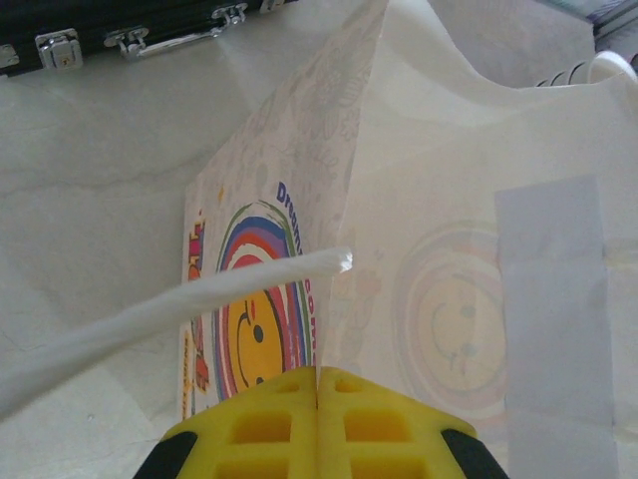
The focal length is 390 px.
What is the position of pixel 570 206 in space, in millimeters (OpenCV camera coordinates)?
(238, -32, 358)

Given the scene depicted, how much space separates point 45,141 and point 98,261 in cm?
10.2

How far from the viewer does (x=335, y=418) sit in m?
0.067

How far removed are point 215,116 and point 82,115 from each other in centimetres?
10.9

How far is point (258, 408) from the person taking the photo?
0.234 feet

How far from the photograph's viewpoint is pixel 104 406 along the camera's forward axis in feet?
0.967

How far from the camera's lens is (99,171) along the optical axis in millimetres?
315

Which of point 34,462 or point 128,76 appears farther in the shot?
point 128,76

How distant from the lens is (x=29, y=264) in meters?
0.287

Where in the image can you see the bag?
(449,200)

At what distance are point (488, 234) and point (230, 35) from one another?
0.316 m

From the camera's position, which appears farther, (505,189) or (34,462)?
(505,189)

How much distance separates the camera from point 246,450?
0.194ft

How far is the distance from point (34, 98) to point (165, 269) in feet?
0.548

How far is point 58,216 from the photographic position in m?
0.299

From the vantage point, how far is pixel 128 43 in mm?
304

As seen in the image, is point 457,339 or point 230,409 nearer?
point 230,409

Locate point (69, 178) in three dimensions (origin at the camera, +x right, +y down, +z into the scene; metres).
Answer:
(-0.192, -0.049, 0.305)
